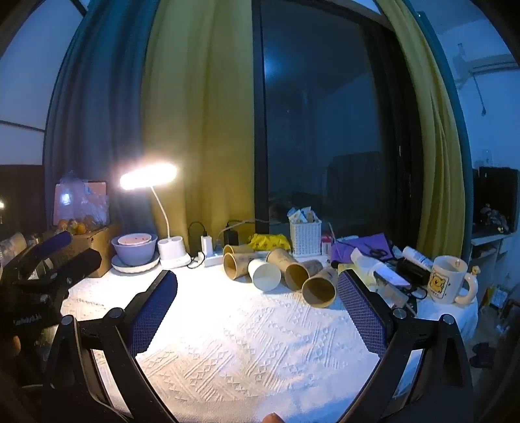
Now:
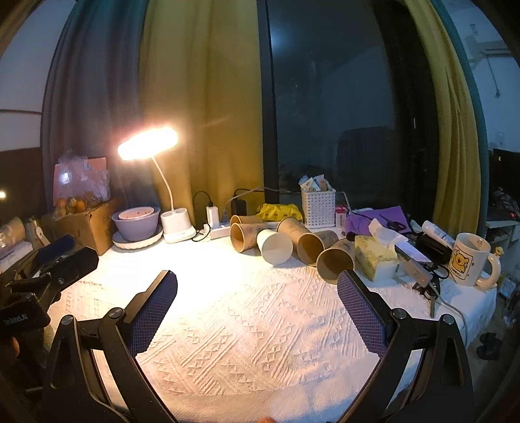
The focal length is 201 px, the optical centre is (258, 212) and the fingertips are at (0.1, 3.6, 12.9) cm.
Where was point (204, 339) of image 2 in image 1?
[203, 355]
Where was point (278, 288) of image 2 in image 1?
[268, 312]
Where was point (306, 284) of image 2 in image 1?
[292, 308]
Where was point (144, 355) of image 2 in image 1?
[150, 368]
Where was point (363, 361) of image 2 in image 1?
[343, 372]
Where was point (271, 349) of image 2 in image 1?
[263, 363]
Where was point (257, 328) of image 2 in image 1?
[250, 346]
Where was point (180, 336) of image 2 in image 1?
[182, 353]
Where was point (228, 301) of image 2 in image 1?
[223, 323]
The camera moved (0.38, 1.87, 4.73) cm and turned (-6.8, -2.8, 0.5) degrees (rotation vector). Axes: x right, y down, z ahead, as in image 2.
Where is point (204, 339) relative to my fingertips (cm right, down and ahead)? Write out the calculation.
Same point in image 1: (203, 355)
Lens distortion: too large to triangulate
Estimated depth ~ 23.5 cm
Right of the camera ~ -7.6 cm
Down from the camera ~ 18.0 cm
Offset = (right, down, depth) - fingertips = (-7.6, 18.0, 23.5) - (0.1, 3.6, 12.9) = (-7.7, 14.4, 10.6) cm
Would closing now pinch that exact spot? no
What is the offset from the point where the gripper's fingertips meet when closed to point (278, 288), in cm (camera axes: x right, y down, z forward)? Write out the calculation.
Same point in image 1: (268, 312)
Lens distortion: small
Without the rotation = (268, 312) rotated by (6.8, 2.8, -0.5) degrees = (278, 284)
Disparity in y = 284 - 288 = -4 px, too small to triangulate
Estimated depth ~ 35.0 cm
Right of the camera ~ 3.7 cm
Down from the camera ~ 14.0 cm
Offset = (right, down, depth) - fingertips = (3.7, 14.0, 35.0) - (0.1, 3.6, 12.9) = (3.6, 10.4, 22.1) cm
Would closing now pinch that exact spot? no
